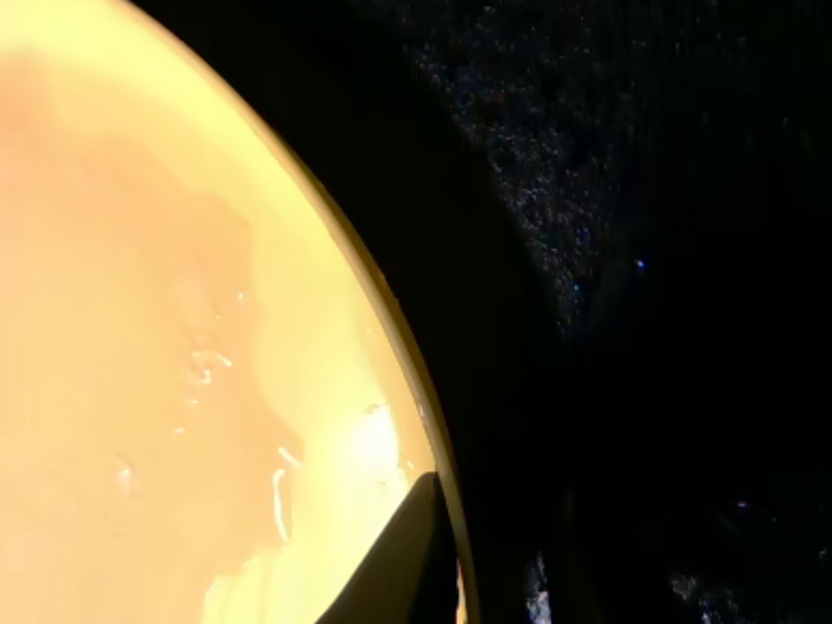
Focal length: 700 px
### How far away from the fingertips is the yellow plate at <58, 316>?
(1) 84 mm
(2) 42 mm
1

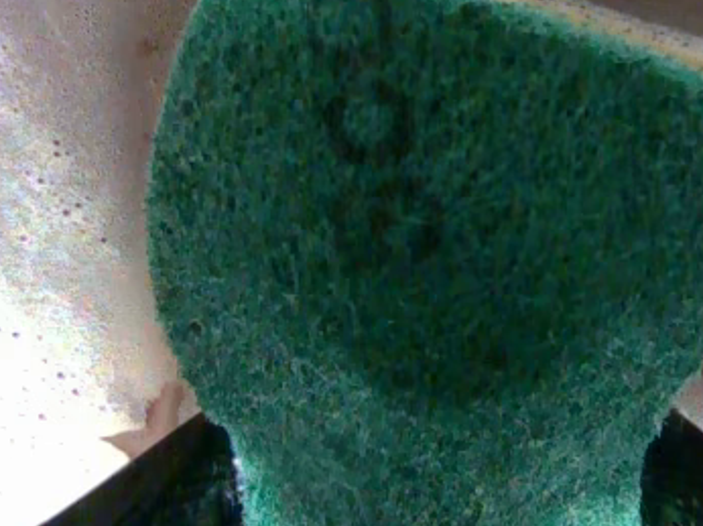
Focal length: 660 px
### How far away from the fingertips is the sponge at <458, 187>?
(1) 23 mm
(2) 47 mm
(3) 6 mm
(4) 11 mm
2

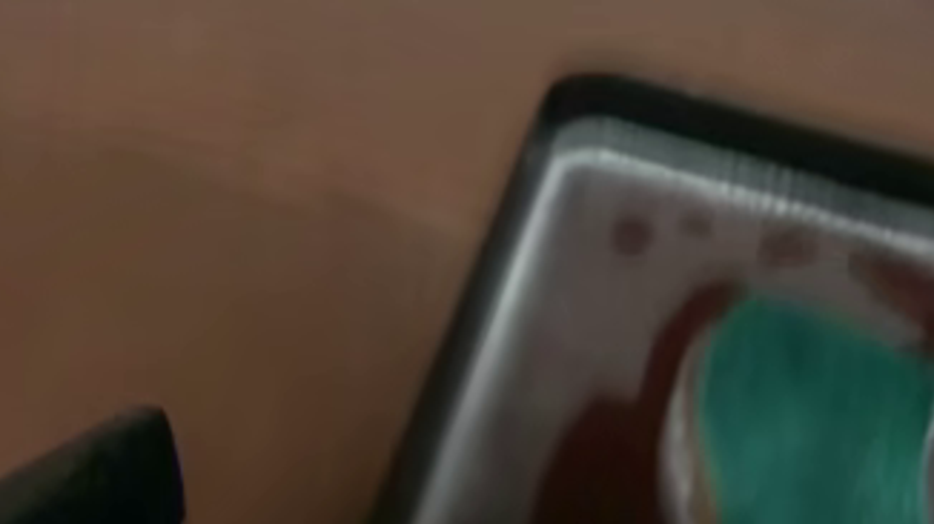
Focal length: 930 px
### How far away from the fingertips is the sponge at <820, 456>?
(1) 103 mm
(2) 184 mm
2

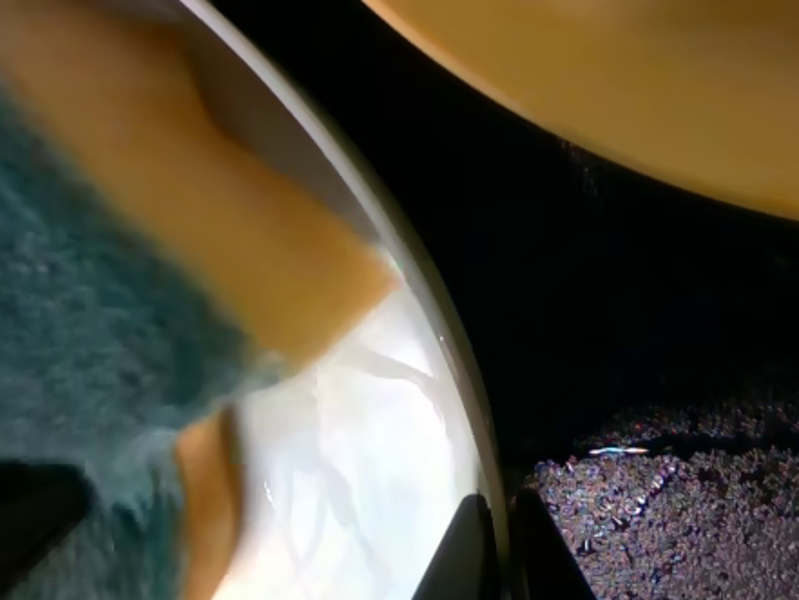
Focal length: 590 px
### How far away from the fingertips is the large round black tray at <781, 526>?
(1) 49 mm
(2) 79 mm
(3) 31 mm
1

